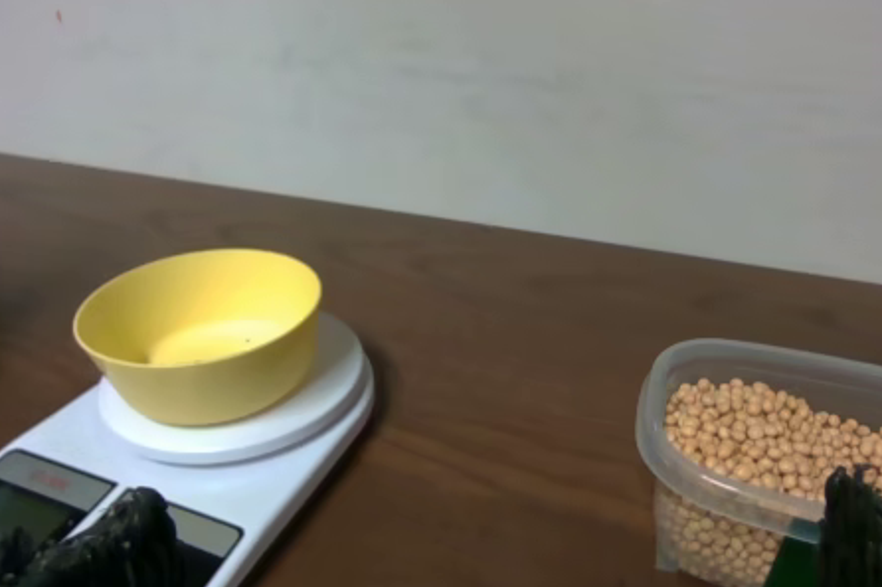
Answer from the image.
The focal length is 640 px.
Question: Give me the width of the pale yellow bowl, please. Measure in cm.
Answer: Roughly 11.1cm.

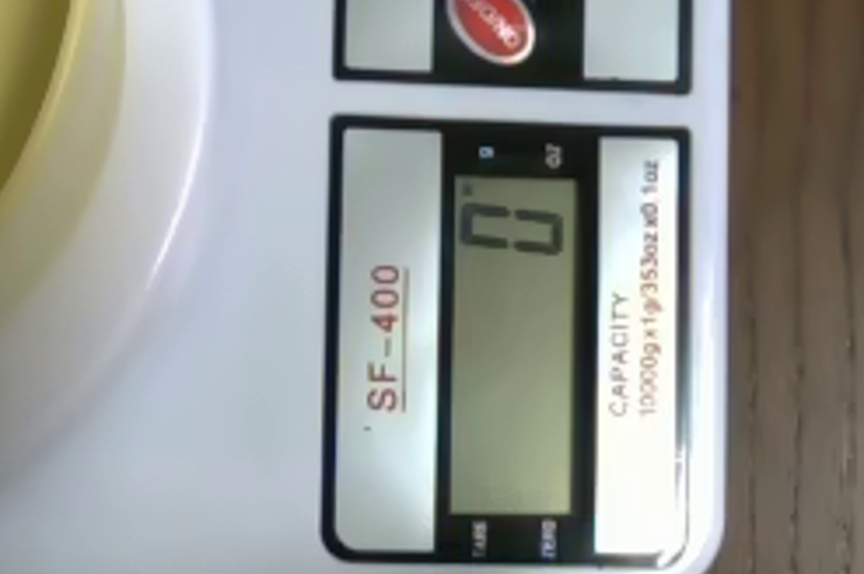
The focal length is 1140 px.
Question: Give me the width of the display, please. Measure in cm.
Answer: Roughly 1.9cm.

